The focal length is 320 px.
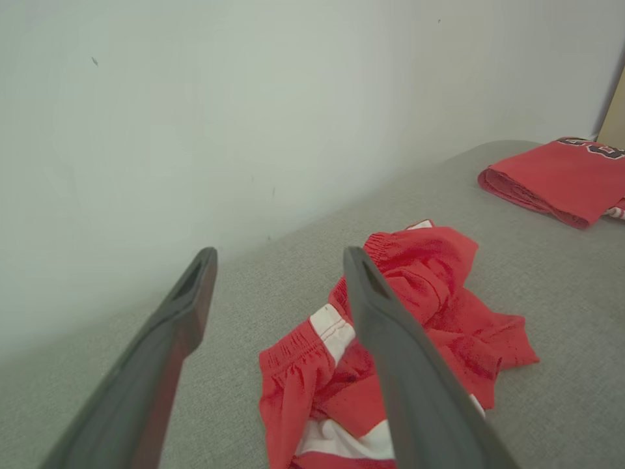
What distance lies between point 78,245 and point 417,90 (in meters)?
0.670

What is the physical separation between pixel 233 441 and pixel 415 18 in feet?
2.277

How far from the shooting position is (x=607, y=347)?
27.8 cm

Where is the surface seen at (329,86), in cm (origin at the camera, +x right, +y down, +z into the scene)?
(2.7, -24.9, 55.1)

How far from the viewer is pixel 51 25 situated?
0.317m

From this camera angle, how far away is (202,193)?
0.498 m

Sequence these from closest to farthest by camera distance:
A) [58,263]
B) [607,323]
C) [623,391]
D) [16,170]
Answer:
1. [623,391]
2. [607,323]
3. [16,170]
4. [58,263]

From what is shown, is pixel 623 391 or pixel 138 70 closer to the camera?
pixel 623 391

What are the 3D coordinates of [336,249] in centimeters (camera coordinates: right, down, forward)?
(3.0, 1.9, 39.7)

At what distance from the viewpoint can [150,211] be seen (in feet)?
1.503

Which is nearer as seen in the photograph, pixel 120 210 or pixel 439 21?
pixel 120 210

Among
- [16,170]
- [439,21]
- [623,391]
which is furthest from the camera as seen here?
[439,21]

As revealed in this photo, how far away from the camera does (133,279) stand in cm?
48.3

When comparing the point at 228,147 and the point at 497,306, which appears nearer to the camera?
the point at 497,306

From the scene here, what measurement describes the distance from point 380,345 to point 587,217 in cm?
42.7

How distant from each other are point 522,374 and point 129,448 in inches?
11.55

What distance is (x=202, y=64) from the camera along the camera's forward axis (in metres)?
0.425

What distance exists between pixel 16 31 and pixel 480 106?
0.871m

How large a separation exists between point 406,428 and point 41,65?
0.475 metres

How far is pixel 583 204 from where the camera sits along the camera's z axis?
1.325ft

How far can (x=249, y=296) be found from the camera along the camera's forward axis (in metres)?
0.339

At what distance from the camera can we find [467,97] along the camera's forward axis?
766 mm

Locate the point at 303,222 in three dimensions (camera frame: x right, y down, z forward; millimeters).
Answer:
(-18, -24, 645)
